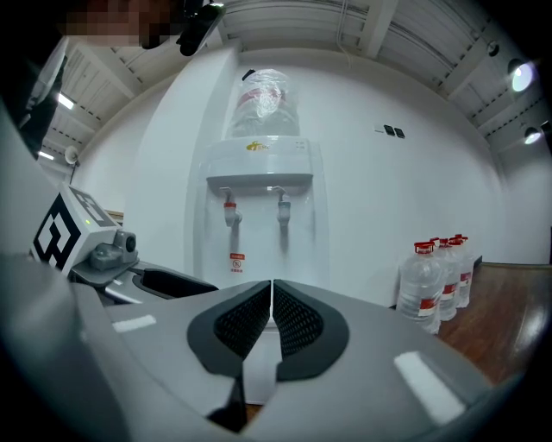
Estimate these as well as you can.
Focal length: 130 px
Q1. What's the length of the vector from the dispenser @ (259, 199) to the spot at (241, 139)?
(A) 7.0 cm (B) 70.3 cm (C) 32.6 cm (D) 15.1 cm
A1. D

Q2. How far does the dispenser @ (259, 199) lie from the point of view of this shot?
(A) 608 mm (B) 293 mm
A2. B

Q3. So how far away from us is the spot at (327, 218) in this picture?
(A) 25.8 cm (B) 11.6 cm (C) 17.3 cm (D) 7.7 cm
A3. A

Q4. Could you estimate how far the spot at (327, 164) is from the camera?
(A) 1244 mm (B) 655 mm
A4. B

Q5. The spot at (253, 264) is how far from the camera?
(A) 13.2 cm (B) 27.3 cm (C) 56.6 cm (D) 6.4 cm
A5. B

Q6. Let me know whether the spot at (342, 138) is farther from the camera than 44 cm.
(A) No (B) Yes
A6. B

